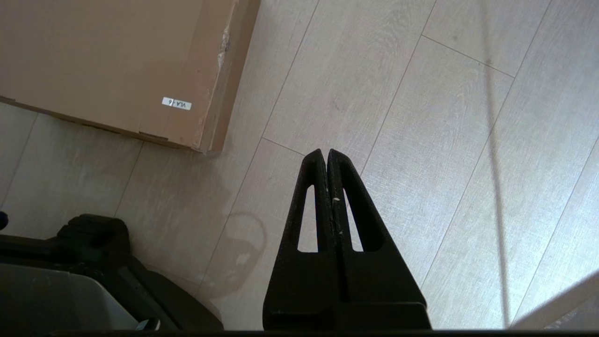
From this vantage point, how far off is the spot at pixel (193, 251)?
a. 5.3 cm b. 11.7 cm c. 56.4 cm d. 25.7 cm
c. 56.4 cm
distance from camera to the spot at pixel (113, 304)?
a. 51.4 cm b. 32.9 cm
b. 32.9 cm
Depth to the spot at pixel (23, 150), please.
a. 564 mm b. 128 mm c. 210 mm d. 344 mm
a. 564 mm
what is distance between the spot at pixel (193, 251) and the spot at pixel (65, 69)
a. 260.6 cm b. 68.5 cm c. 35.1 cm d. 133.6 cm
c. 35.1 cm
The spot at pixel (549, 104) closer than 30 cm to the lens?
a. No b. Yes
a. No
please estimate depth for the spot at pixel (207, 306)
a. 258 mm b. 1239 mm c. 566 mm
c. 566 mm
